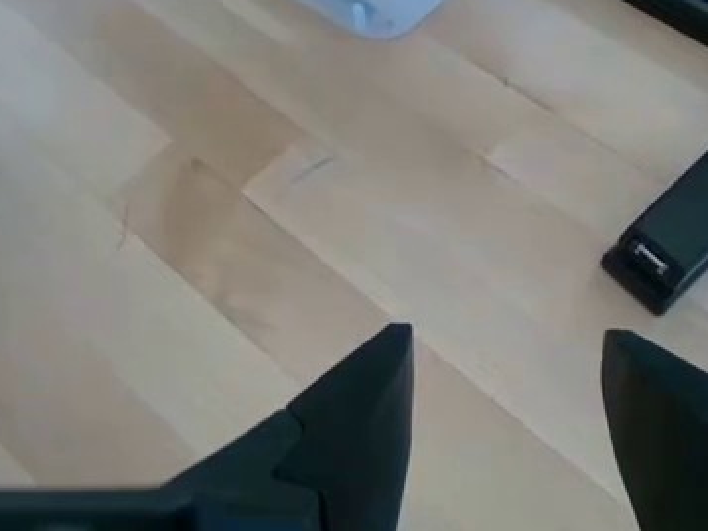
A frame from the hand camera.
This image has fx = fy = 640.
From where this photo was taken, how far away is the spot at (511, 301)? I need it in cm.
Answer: Roughly 28.2cm.
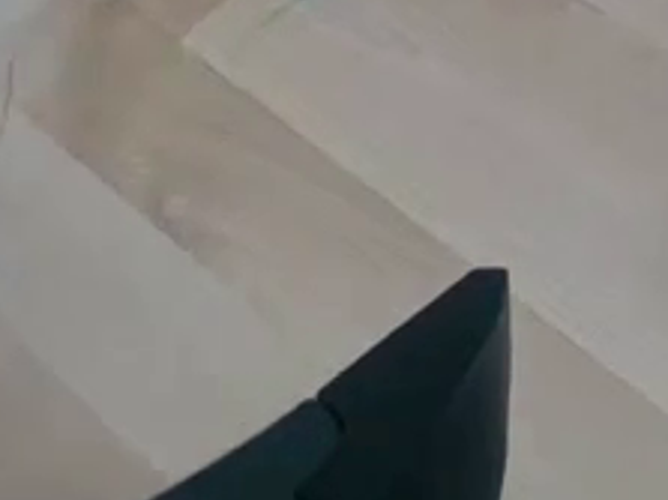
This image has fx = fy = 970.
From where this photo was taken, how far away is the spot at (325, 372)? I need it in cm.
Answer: Roughly 27.8cm.
